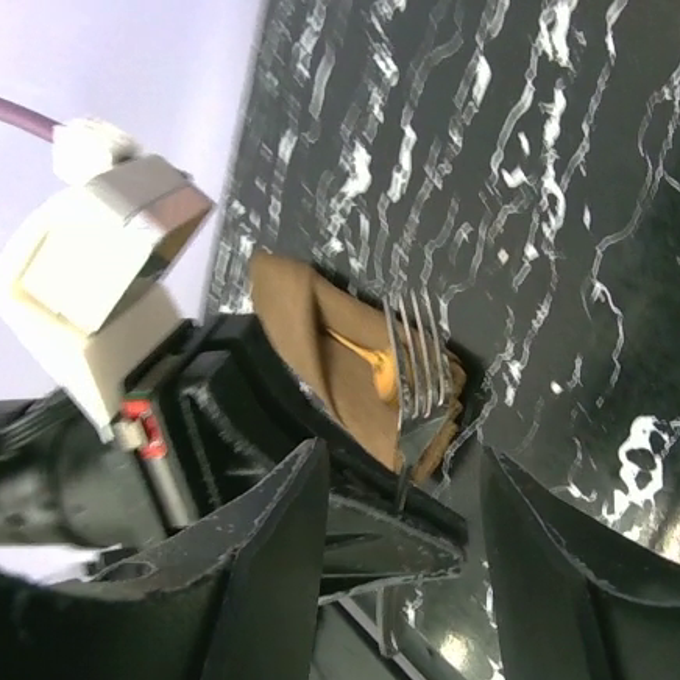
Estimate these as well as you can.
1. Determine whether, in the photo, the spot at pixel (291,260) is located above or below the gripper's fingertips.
above
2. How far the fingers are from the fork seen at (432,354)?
255 mm
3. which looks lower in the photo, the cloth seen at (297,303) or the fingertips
the fingertips
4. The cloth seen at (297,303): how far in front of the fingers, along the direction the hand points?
286 mm
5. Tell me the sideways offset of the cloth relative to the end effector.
85 mm to the left
